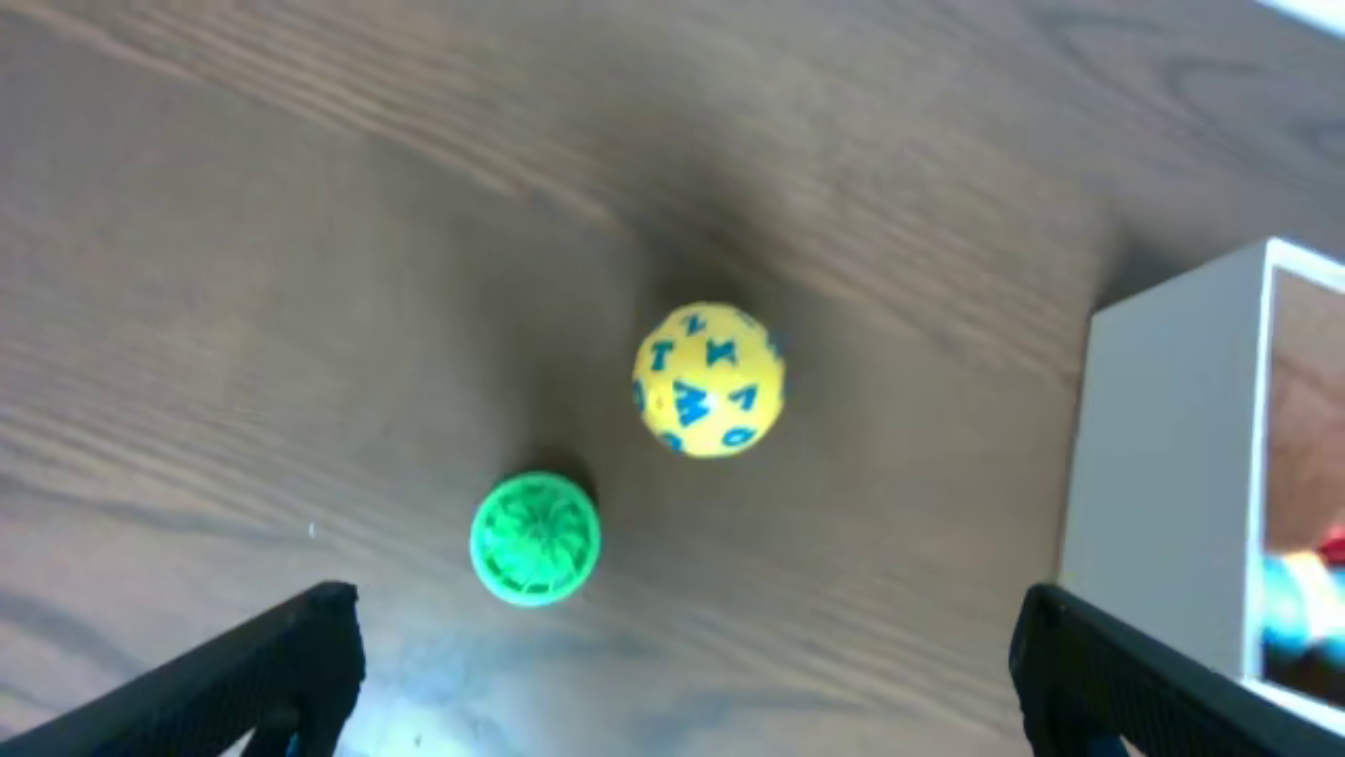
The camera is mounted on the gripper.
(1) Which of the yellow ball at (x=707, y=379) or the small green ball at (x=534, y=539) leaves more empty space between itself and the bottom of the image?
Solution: the yellow ball
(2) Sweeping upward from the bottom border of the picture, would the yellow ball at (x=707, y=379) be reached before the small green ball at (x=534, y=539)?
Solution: no
